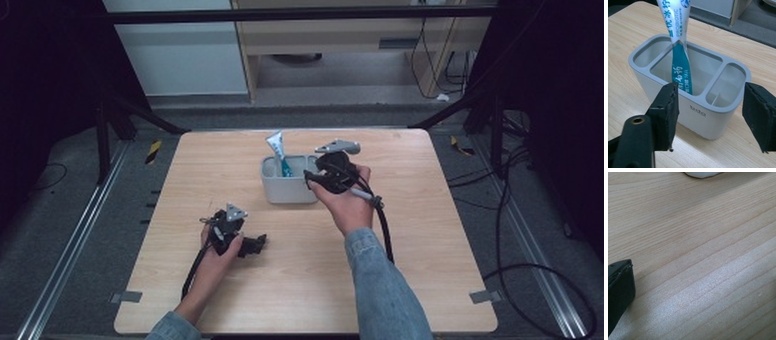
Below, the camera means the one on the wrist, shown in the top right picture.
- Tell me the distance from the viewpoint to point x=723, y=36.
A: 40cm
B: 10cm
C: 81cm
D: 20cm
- A
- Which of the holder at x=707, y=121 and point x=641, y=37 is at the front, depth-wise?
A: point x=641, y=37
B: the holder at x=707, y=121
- B
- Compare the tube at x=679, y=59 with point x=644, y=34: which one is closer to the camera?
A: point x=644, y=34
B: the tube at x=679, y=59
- B
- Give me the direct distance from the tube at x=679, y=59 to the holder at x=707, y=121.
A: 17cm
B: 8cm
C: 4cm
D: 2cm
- B
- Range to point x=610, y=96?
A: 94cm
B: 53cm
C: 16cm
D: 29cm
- D
